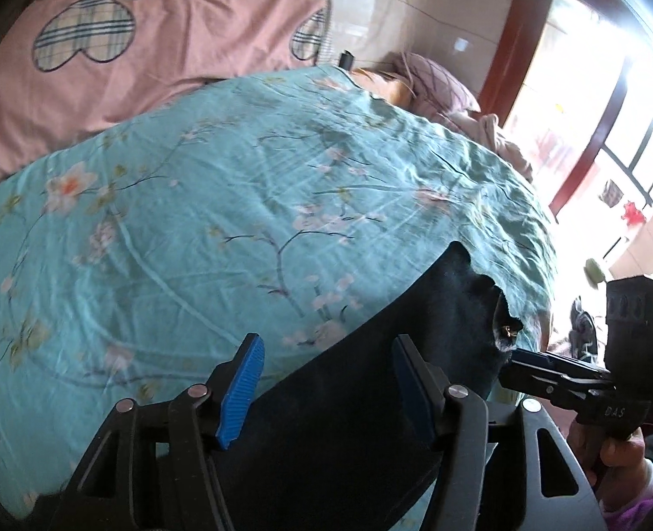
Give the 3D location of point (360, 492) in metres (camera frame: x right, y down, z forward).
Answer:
(0.021, 0.144, 0.123)

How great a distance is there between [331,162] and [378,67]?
120.1 centimetres

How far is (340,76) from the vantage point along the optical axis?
58.3cm

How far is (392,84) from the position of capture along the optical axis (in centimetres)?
100.3

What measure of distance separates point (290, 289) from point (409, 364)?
0.444 feet

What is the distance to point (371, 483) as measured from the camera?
127 mm

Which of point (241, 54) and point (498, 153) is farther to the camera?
point (498, 153)

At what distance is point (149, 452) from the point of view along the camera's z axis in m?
0.052

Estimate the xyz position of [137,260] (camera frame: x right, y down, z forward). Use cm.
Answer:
(-18.4, -0.6, 21.3)

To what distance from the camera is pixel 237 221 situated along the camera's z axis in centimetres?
25.0

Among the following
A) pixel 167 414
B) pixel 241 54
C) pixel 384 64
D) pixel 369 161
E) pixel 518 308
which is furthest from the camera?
pixel 384 64

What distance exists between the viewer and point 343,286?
220 millimetres

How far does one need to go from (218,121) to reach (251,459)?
1.431 ft

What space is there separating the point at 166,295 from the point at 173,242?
2.23 inches

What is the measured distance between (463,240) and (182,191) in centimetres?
32.1

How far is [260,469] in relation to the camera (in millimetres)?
128

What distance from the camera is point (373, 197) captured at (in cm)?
29.8

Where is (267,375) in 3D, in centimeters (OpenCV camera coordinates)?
(-4.1, 7.6, 17.1)

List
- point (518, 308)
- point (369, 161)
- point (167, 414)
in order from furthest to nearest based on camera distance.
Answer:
point (369, 161) → point (518, 308) → point (167, 414)

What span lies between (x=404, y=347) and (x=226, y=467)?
0.137 meters

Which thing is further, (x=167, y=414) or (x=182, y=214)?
(x=182, y=214)

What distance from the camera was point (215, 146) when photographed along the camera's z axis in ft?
1.037
